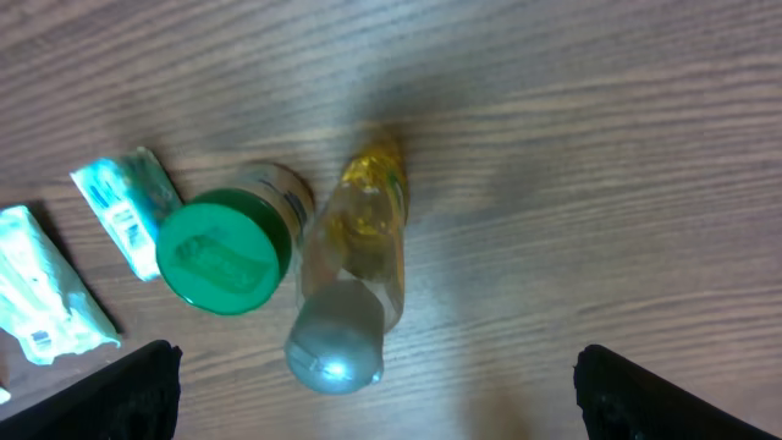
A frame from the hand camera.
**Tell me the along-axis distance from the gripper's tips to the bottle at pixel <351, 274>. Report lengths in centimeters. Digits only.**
4.6

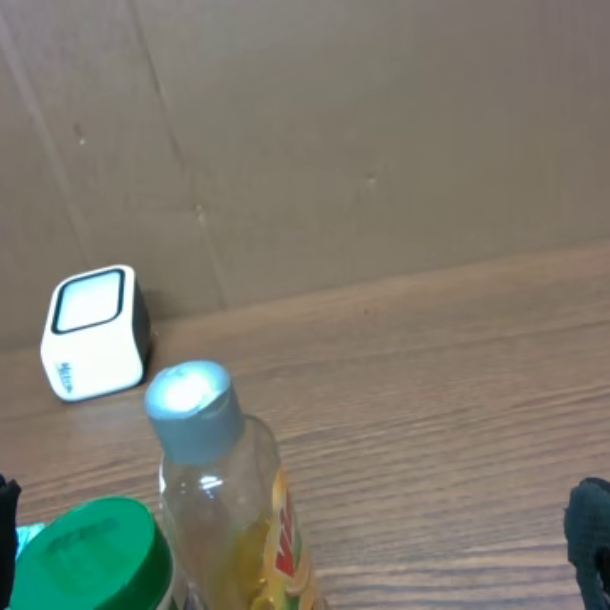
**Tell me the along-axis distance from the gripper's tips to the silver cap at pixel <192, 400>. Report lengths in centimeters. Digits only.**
8.1

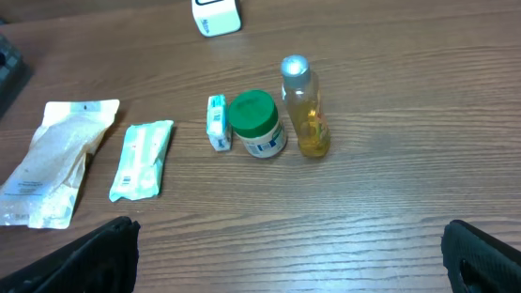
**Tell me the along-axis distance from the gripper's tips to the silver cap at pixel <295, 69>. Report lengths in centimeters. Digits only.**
24.5

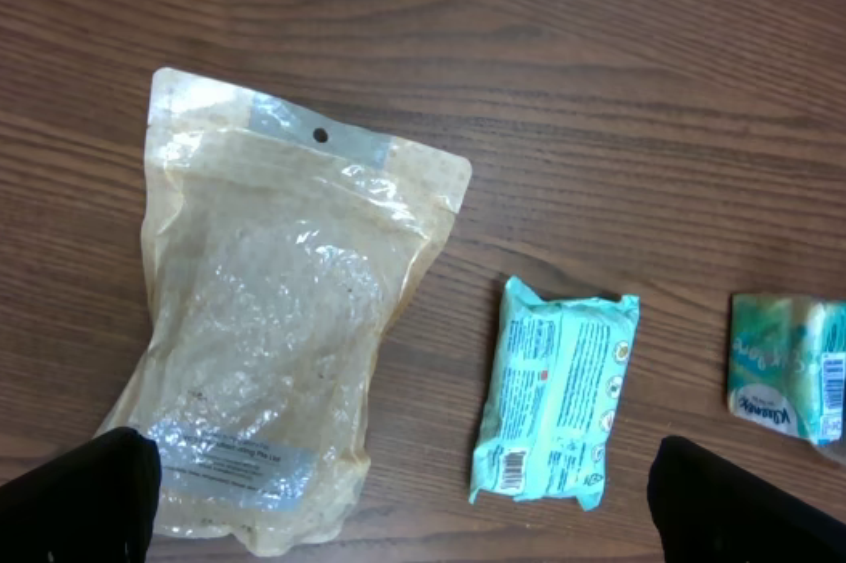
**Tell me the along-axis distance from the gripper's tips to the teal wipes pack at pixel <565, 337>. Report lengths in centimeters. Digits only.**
16.2

